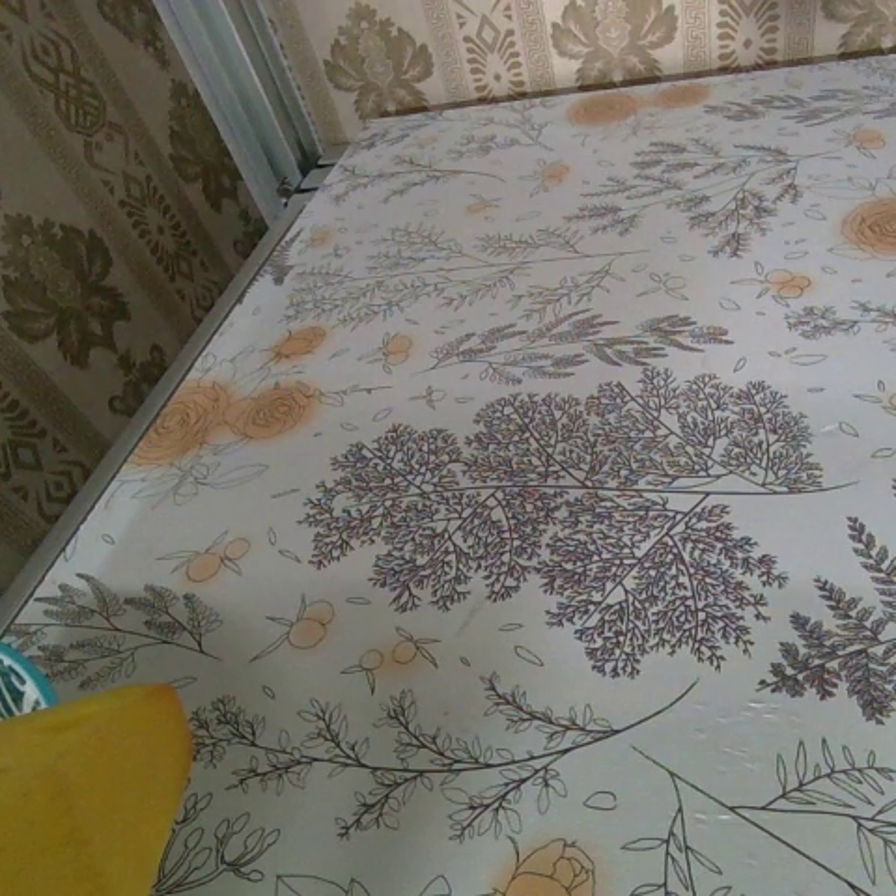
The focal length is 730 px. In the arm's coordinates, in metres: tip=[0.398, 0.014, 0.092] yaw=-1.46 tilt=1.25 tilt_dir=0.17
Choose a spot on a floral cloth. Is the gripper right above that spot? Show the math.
Floral cloth: pixel (458, 559)
Spot straight below the gripper: (613, 881)
Gap right in the picture ~ -0.037 m
Gap up in the picture ~ 0.084 m
Picture right, in the arm's axes = (cos(yaw), sin(yaw)) = (cos(-1.46), sin(-1.46)) = (0.111, -0.994)
Picture up, in the arm's axes = (-sin(yaw), cos(yaw)) = (0.994, 0.111)
Move = gap right * picture right + gap up * picture up = -0.037 * (0.111, -0.994) + 0.084 * (0.994, 0.111) = (0.079, 0.046) m
Target = tip + move = (0.398, 0.014) + (0.079, 0.046) = (0.477, 0.060) m
Distance to move = sqrt(0.079**2 + 0.046**2) = 0.091 m
Lined up (within 0.02 m)? 0.091 >= 0.02, so no
